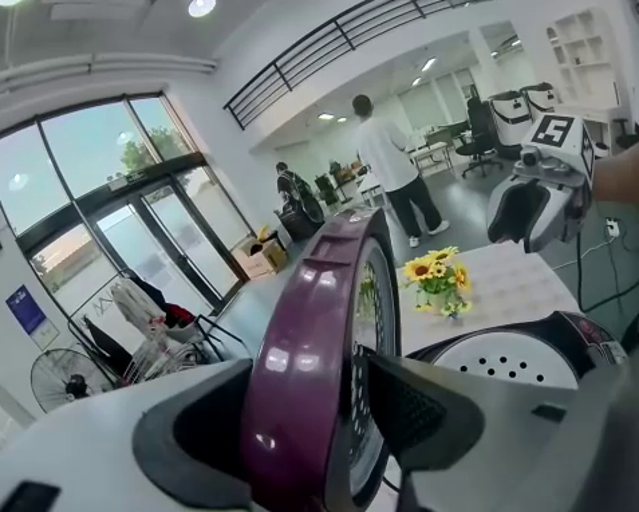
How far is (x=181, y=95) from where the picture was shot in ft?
9.871

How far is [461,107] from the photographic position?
5130mm

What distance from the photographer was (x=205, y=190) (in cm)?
359.3

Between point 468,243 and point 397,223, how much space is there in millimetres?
1176

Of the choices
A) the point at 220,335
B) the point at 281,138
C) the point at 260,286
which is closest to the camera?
the point at 220,335

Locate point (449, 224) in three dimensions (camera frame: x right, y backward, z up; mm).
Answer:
(1535, -2169, 377)

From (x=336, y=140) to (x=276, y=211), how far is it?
3.366 metres

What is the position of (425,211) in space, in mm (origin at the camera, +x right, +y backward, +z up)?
(1112, -1983, 474)

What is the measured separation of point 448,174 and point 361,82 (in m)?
2.609

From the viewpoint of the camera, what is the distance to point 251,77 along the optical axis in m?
3.511

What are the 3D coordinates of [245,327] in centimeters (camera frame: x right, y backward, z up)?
(-99.1, -254.1, -97.1)

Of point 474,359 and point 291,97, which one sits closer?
point 474,359

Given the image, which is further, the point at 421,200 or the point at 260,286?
the point at 260,286

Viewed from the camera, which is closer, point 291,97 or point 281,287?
point 281,287

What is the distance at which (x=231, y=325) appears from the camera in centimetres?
276.3

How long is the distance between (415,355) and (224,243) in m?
3.945

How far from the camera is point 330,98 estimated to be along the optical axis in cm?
374.2

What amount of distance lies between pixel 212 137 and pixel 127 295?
11.463 ft

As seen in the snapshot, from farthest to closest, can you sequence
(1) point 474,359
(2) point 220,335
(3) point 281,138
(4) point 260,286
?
(3) point 281,138 → (4) point 260,286 → (2) point 220,335 → (1) point 474,359

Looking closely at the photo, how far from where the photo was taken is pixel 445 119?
5.553 metres

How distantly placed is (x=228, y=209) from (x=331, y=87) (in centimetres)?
326.6

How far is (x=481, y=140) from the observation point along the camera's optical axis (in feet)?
8.044

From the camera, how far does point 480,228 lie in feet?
6.002
